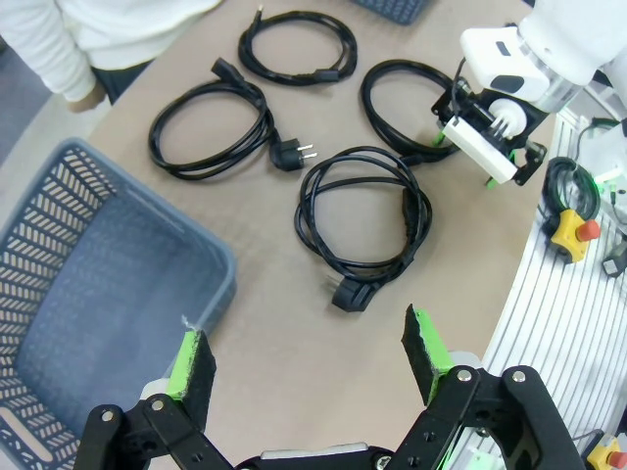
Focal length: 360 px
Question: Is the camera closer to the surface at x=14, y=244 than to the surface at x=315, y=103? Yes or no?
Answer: Yes

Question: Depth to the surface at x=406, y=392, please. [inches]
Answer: 14.9 inches

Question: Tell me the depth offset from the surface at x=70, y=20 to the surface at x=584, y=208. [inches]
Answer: 10.4 inches

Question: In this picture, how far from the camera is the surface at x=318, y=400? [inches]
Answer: 14.5 inches

